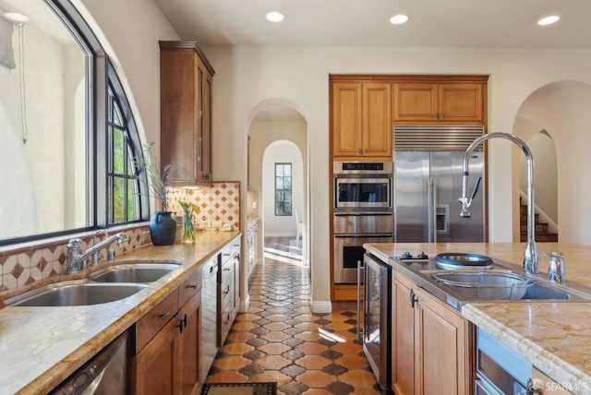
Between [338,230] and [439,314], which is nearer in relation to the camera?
[439,314]

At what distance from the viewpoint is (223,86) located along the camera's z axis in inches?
143

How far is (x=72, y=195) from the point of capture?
216 centimetres

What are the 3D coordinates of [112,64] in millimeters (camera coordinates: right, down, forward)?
(-1281, -933, 2246)

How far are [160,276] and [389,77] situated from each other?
321cm

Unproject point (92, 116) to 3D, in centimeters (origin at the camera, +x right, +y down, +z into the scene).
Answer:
(-134, -54, 213)

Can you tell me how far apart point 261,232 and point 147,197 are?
358 centimetres

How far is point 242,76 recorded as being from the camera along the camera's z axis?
3.63 meters

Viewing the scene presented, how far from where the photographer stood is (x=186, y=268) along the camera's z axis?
170 cm

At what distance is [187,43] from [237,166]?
1.31m

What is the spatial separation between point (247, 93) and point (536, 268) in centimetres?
312

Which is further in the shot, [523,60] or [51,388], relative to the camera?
[523,60]

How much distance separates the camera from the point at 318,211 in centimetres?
363

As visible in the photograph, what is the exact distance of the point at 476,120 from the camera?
375 centimetres

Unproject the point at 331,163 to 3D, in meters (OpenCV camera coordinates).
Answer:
(0.41, -0.39, 3.69)

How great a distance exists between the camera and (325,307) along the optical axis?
11.8ft

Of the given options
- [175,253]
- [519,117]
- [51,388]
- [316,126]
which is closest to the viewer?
[51,388]

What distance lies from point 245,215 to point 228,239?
33.0 inches

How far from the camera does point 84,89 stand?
2143 millimetres

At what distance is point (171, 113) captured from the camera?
9.70ft

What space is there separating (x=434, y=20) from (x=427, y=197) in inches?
70.6

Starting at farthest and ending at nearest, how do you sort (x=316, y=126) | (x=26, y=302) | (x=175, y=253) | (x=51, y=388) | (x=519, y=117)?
1. (x=519, y=117)
2. (x=316, y=126)
3. (x=175, y=253)
4. (x=26, y=302)
5. (x=51, y=388)

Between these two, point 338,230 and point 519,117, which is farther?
point 519,117
